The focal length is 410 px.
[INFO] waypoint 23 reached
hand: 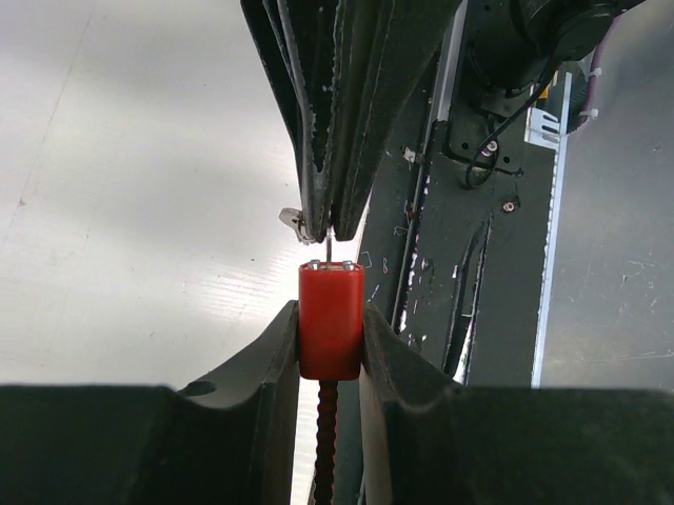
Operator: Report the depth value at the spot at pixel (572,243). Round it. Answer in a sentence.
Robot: I'd estimate 0.36 meters.
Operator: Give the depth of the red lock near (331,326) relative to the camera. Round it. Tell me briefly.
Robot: Looks like 0.11 meters.
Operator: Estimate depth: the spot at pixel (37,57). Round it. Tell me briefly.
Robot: Roughly 0.29 meters from the viewpoint.
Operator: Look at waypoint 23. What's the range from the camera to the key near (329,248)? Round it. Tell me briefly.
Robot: Depth: 0.12 meters.
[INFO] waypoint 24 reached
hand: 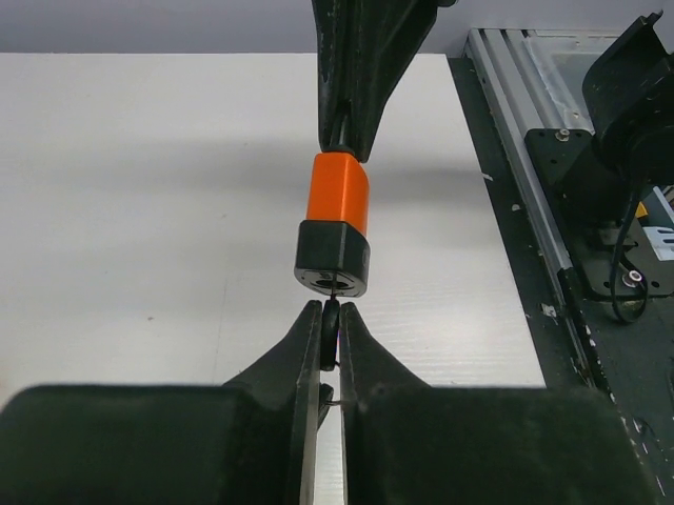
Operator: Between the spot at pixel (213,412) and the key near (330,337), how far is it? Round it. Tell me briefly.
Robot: Around 0.10 meters, point to point.
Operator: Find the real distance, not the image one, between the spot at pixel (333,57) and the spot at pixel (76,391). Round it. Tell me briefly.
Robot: Estimated: 0.13 meters.
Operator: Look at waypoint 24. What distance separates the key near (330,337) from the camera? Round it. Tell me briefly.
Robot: Somewhere near 0.13 meters.
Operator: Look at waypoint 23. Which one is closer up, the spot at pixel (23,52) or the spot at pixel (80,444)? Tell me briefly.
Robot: Closer: the spot at pixel (80,444)
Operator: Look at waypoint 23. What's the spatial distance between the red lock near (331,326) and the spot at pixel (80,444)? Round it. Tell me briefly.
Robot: Just about 0.08 meters.
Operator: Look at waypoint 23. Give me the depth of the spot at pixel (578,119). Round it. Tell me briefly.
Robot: Estimated at 0.39 meters.
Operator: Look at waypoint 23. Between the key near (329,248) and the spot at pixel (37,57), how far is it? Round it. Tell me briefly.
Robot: Estimated: 0.31 meters.
